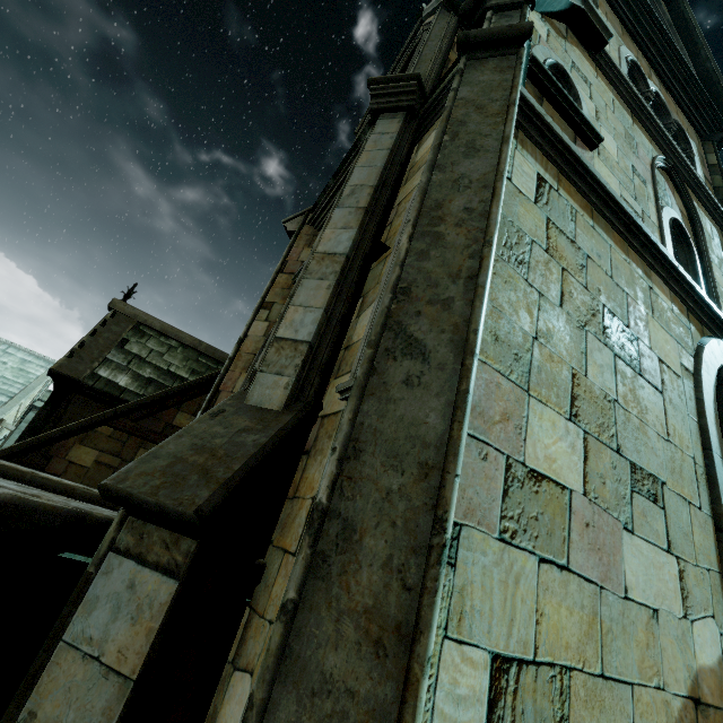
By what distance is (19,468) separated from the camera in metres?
5.26

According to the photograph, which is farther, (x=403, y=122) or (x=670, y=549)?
(x=403, y=122)

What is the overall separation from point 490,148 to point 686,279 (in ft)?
11.3

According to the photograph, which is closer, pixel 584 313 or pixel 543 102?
pixel 584 313

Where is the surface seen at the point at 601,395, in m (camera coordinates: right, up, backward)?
(1.87, -0.27, -2.82)

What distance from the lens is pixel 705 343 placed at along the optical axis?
438cm

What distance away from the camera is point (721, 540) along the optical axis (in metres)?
3.19

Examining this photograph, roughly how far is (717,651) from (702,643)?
25 cm

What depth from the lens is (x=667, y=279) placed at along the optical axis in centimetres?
432

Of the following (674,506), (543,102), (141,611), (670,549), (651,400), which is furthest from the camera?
(543,102)

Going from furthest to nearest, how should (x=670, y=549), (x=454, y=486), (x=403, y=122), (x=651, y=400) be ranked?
(x=403, y=122), (x=651, y=400), (x=670, y=549), (x=454, y=486)

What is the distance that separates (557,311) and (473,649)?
7.57 ft

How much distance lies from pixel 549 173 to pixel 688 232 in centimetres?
555

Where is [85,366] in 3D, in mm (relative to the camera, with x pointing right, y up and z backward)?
(-7748, -143, -10141)

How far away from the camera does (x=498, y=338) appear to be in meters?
2.33

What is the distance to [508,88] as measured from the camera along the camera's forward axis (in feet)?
10.1

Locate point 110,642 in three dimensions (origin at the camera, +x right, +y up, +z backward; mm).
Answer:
(-1665, -1860, -2395)

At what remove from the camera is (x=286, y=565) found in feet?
10.0

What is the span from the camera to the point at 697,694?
2414mm

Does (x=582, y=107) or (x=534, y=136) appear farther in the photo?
(x=582, y=107)

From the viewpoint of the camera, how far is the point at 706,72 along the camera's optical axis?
10.2 meters

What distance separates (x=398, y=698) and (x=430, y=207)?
2.57 metres

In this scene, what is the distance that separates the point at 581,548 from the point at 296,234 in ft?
29.1
